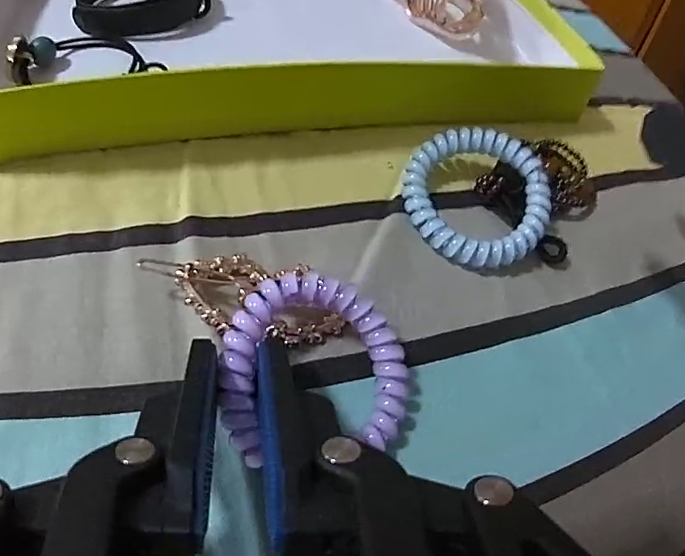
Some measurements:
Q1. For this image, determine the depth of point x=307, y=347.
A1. 137 millimetres

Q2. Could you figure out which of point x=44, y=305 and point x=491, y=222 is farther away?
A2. Point x=491, y=222

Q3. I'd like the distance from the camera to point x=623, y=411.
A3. 146 millimetres

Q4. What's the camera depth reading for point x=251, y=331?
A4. 121 millimetres

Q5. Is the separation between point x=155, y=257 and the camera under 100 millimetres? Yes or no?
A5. No

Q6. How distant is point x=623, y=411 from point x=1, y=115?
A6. 229 millimetres

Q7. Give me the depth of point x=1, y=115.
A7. 126 millimetres

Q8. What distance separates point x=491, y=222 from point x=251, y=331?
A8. 99 millimetres

